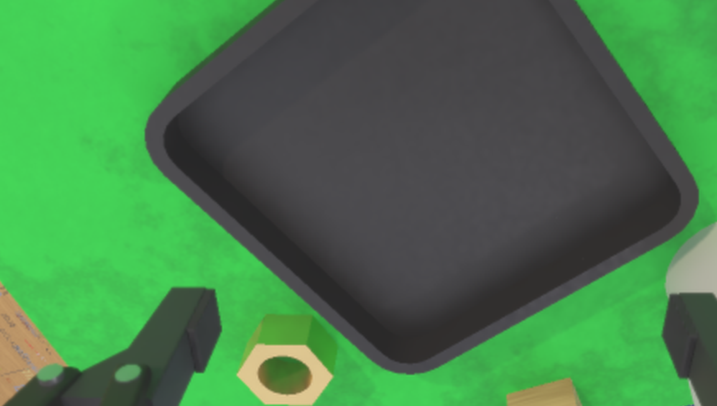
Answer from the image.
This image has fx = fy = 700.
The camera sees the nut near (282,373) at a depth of 29 cm.
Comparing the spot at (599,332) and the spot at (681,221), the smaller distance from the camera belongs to the spot at (681,221).
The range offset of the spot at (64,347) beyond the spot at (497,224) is 6 cm.
